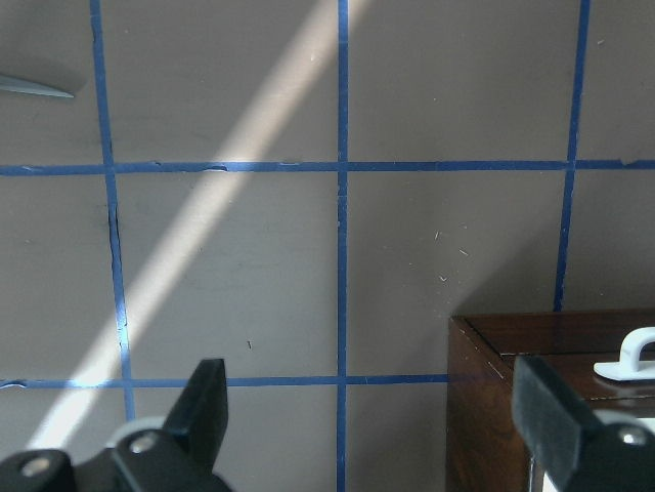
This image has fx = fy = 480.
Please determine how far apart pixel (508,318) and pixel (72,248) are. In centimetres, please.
That's roughly 46.0cm.
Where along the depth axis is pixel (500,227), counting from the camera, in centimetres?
It's about 50.5cm away.
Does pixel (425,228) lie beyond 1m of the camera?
No.
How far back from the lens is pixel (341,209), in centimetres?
49.7cm, roughly.
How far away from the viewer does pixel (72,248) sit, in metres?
That's 0.497m.
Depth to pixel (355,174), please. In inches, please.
19.3in from the camera.
